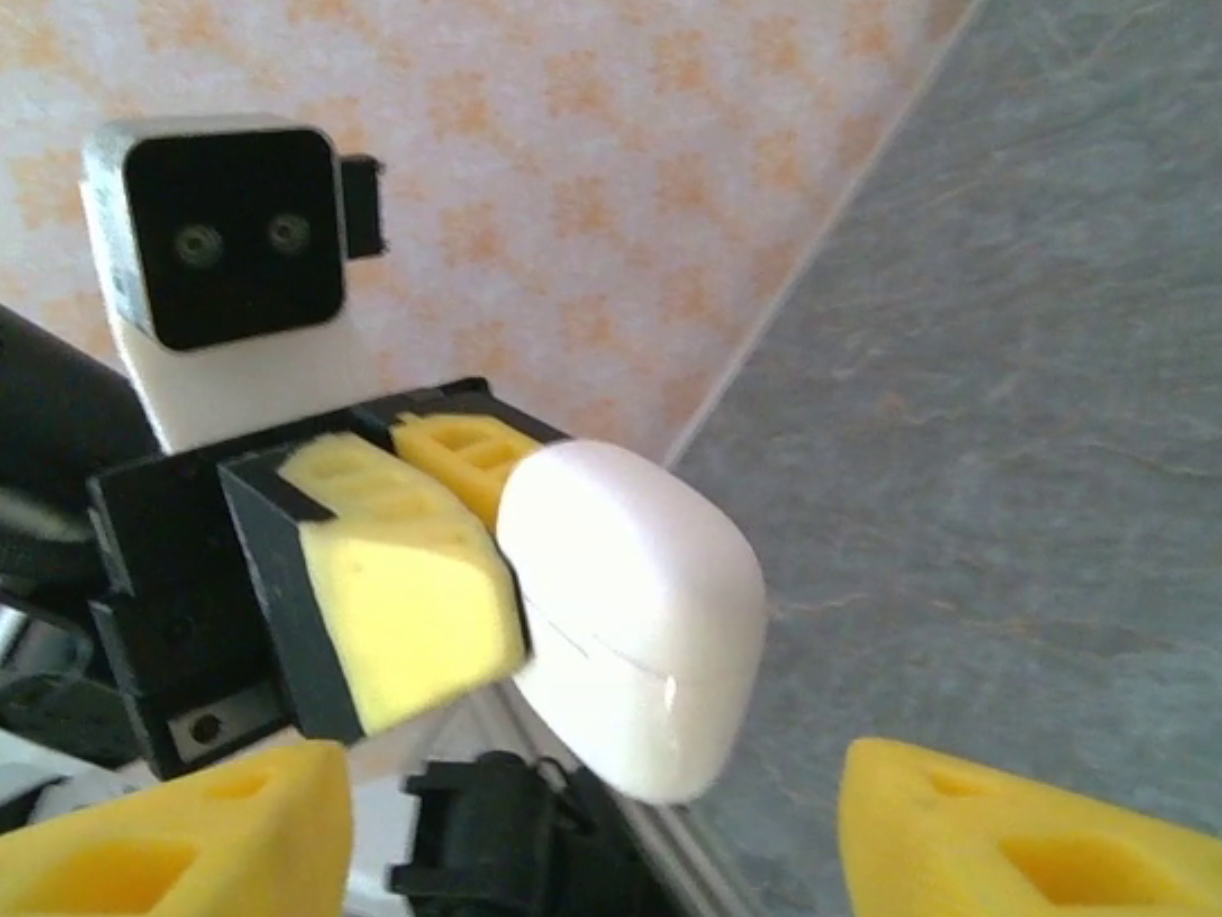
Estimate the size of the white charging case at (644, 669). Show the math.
Actual size: about 4.8 cm
Edges: (616, 448), (662, 802)
Apparent size = sqrt((662 - 616)^2 + (802 - 448)^2) = 357 px
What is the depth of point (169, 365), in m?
0.174
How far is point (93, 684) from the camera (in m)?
0.267
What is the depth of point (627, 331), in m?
0.762
